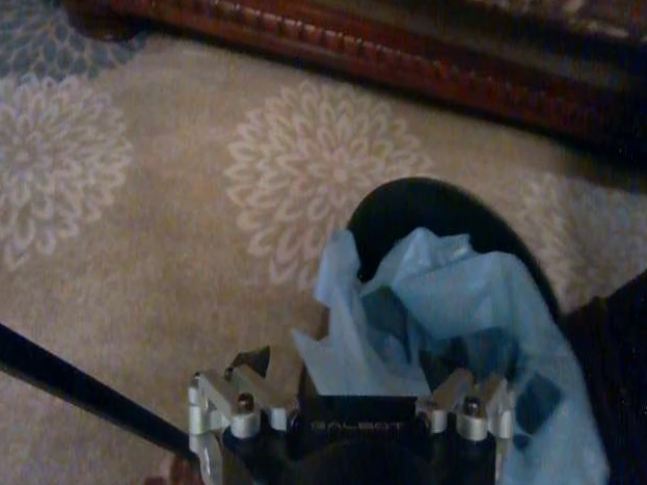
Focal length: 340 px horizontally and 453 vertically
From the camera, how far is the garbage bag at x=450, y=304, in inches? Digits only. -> 13.9
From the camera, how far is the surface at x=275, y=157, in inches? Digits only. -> 26.9
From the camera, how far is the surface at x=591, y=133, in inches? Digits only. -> 29.9
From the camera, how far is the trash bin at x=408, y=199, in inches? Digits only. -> 14.8
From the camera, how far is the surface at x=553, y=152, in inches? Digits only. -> 33.6
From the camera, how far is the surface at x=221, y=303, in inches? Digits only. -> 21.0
